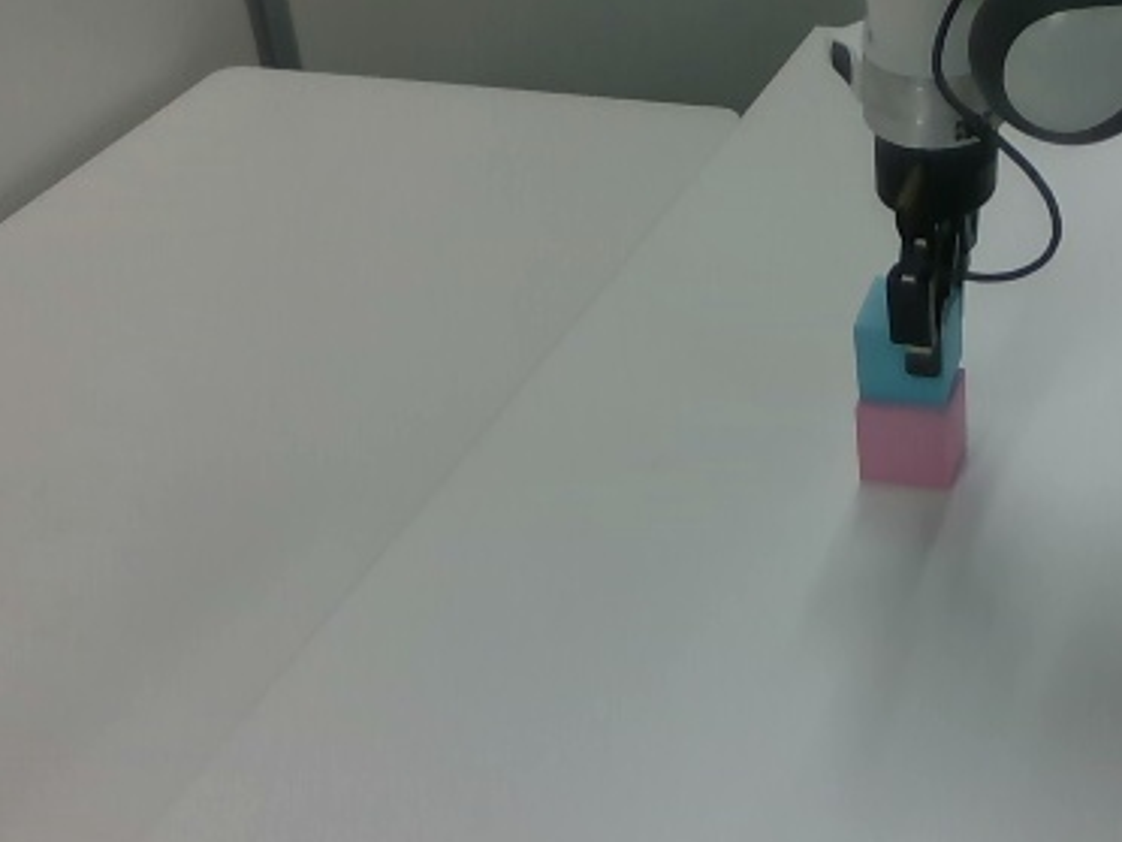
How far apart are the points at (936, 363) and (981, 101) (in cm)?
19.6
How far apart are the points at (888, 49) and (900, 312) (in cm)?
16.8
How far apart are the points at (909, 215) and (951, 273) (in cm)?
5.3
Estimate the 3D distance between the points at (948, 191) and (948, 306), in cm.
15.0
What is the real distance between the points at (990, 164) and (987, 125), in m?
0.039
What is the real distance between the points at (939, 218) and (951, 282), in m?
0.053
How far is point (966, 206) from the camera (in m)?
1.111
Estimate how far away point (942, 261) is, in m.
1.145
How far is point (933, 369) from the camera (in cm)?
119.8
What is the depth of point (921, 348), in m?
1.183
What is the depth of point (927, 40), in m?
1.028
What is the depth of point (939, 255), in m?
1.133
